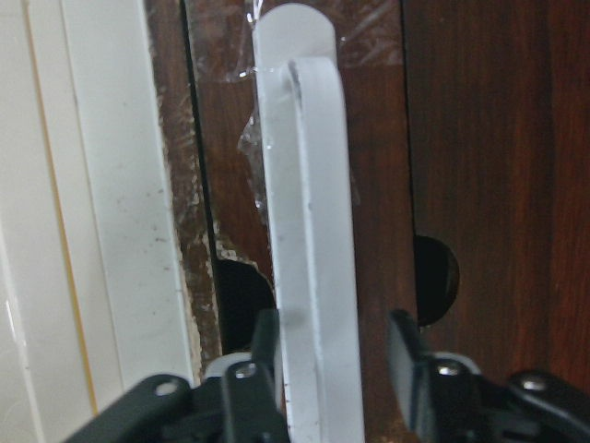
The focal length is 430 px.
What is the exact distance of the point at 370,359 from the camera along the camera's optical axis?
0.182m

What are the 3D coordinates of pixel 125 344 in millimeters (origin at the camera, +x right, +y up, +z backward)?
(-70, -50, -171)

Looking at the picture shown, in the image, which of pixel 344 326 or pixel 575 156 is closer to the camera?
pixel 344 326

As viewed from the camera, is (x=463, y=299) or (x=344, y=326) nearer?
(x=344, y=326)

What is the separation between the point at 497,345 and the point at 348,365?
0.086 meters

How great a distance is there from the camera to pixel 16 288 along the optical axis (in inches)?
6.41

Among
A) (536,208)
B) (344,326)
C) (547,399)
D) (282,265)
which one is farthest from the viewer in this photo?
(536,208)

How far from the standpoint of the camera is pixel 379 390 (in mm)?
184

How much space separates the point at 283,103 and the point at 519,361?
0.501 ft

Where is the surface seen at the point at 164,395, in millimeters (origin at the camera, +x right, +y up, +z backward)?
(-31, -40, -98)

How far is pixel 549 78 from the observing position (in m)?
0.178

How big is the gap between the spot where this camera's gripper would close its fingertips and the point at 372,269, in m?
0.031

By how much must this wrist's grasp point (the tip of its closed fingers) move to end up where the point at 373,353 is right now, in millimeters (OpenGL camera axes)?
(19, -18, -22)

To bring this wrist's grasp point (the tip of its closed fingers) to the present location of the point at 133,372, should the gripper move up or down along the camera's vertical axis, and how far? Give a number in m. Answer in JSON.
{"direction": "down", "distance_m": 0.023}

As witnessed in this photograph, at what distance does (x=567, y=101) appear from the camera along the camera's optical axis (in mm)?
180

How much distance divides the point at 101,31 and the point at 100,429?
132mm

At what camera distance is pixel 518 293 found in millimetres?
188

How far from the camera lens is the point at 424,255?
18.0 cm

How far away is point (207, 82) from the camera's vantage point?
15.7 cm

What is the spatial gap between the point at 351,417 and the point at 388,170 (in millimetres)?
92

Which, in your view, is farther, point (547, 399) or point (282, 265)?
point (282, 265)

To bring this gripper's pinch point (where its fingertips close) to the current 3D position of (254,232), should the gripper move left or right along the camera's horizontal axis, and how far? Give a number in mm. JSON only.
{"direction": "left", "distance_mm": 30}

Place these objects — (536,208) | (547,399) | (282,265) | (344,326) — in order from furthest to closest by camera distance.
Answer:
1. (536,208)
2. (282,265)
3. (344,326)
4. (547,399)

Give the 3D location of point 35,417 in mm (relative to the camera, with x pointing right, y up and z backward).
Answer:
(-106, -79, -170)

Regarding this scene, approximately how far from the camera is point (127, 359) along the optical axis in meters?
0.172

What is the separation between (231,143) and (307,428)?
0.116 metres
